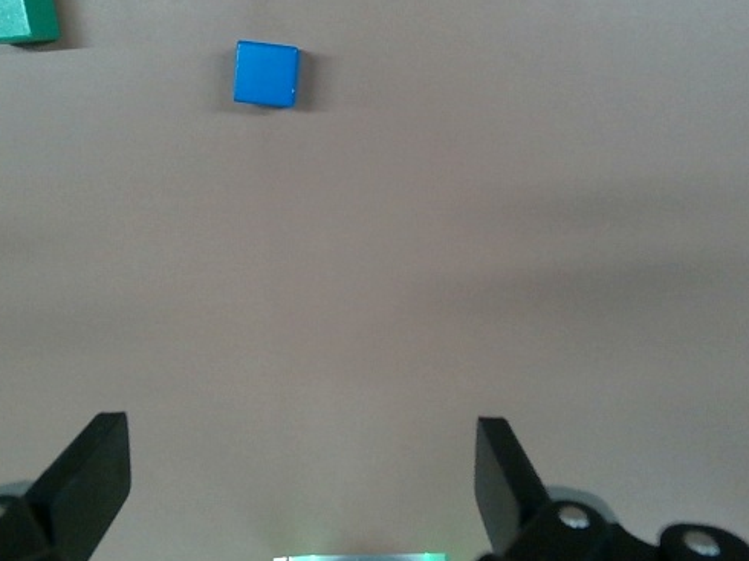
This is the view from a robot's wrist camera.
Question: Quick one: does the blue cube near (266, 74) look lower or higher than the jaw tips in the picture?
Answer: higher

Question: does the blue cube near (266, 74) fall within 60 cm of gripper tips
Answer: yes

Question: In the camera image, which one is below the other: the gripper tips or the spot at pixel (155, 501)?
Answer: the spot at pixel (155, 501)

